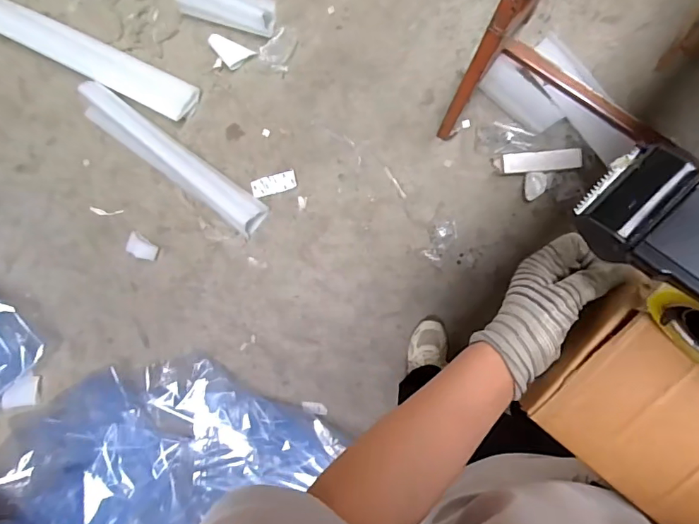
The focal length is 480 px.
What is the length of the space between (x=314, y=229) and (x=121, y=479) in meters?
0.880

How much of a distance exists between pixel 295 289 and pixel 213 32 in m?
0.747

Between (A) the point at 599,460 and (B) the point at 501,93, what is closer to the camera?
(A) the point at 599,460

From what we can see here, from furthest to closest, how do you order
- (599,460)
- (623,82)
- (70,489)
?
(70,489) > (623,82) > (599,460)

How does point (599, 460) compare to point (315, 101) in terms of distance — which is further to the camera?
point (315, 101)

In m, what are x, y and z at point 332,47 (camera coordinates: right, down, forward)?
(-0.045, -0.582, 1.293)

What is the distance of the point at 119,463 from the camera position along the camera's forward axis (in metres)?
1.327

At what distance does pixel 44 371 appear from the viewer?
1398 mm

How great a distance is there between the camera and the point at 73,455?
1.343 meters

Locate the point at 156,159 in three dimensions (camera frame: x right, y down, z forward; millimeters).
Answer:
(-526, -278, 1297)

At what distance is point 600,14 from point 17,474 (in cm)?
201.7

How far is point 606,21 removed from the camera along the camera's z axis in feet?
3.934

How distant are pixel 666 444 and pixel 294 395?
107.4 centimetres

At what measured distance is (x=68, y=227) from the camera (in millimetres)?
1366

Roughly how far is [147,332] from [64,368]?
0.257m

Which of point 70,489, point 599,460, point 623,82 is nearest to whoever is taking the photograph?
point 599,460

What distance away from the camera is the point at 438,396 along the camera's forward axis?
1.140 feet

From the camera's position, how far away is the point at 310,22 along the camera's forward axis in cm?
129.5

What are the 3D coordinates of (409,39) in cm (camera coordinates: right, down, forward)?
(16.0, -59.6, 127.8)

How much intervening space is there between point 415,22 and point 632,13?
0.547 metres

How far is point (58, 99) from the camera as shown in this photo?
134.7 centimetres

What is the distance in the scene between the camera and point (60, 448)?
133.2 cm
